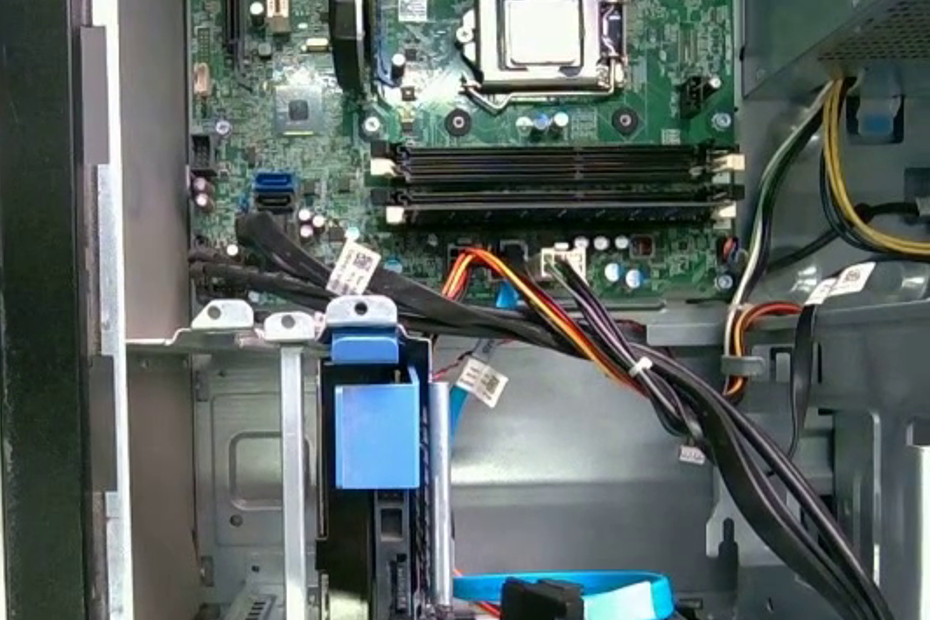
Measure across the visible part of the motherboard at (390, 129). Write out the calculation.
Real size ≈ 24.4 cm
Opposite edges: (191, 129), (733, 129)
Apparent size = 733 − 191 = 542 px
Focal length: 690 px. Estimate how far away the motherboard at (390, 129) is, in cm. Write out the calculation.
Distance = focal length × real size ÷ apparent size = 690 × 24.4 ÷ 542 = 31.1 cm
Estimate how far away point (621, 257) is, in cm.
30.9
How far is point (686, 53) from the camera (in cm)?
30.9
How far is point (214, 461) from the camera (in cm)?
32.7
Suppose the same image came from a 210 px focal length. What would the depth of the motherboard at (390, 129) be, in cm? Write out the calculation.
Distance = focal length × real size ÷ apparent size = 210 × 24.4 ÷ 542 = 9.5 cm
